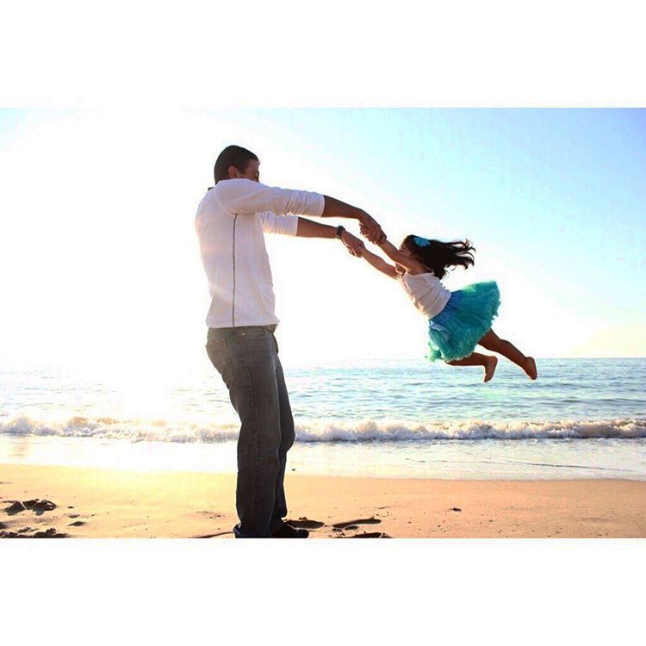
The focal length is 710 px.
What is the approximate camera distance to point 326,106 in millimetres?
3047

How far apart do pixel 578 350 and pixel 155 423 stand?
4.05 m

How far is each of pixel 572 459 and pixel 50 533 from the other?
3937mm

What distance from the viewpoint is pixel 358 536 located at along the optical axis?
2943 millimetres

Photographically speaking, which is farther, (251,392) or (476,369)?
(476,369)

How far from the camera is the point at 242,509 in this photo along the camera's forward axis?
2236 millimetres

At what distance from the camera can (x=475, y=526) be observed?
3.15 meters

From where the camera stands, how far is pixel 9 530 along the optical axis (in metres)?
2.93

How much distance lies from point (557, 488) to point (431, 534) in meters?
1.43

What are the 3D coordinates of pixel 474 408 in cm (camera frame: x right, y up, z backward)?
(177, -100, -827)

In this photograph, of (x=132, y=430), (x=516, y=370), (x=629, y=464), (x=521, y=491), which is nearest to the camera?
(x=521, y=491)

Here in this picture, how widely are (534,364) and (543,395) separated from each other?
22.7 ft

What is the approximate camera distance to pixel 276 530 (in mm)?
2518

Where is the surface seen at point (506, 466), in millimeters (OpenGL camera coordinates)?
(1326, -1039, -5121)

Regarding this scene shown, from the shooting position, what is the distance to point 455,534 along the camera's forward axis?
119 inches

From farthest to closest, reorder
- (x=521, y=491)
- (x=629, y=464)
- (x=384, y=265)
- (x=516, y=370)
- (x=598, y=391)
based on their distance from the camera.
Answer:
1. (x=516, y=370)
2. (x=598, y=391)
3. (x=629, y=464)
4. (x=521, y=491)
5. (x=384, y=265)

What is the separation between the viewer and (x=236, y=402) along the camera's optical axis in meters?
2.24

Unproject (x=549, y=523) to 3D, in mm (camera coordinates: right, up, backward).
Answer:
(1048, -928, -3275)

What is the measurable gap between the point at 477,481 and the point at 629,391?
19.5ft

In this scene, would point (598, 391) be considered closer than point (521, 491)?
No

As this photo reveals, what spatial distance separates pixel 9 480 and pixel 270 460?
253 centimetres

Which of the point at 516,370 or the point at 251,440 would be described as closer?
the point at 251,440

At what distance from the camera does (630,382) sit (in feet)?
32.6
